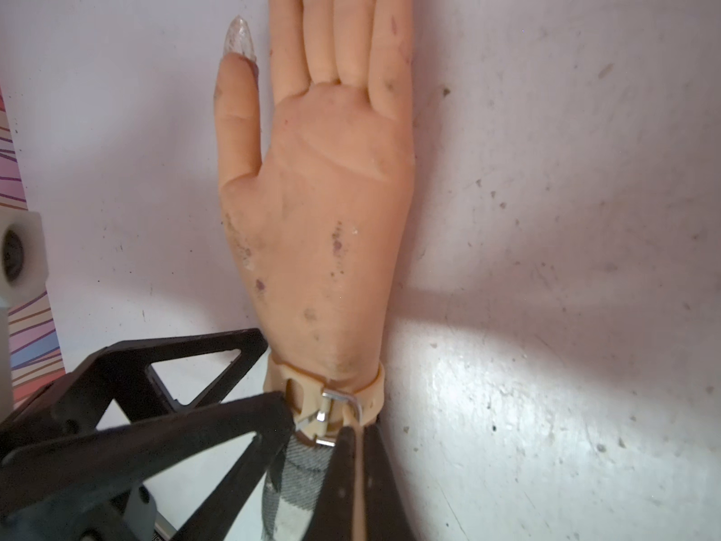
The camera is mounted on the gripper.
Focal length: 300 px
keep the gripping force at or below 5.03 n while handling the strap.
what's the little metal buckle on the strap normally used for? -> fastening the strap
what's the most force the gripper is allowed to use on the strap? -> it can use up to 5.03 n.
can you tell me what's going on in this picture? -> a scuffed mannequin-like hand with a cream buckled strap on its wrist lies on a shiny pale surface, with black gripper fingers reaching in over the strap.
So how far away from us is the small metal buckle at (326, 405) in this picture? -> 121 millimetres
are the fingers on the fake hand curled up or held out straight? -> held out straight
